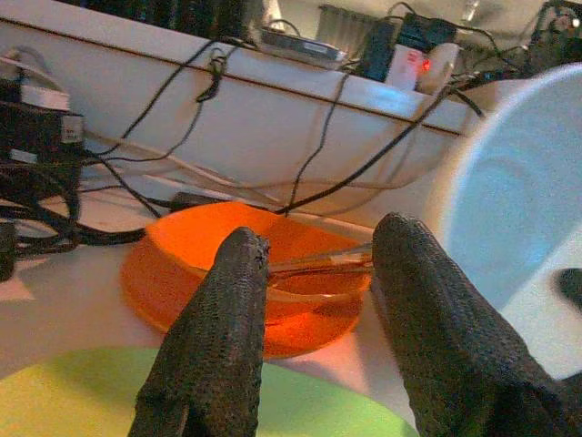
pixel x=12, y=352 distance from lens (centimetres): 22.5
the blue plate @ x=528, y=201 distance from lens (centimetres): 18.7
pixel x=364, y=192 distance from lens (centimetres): 51.9
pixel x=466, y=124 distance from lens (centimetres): 47.7
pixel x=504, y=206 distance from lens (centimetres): 18.2
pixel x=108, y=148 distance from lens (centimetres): 51.0
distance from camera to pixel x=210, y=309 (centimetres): 6.7
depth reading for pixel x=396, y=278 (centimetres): 8.4
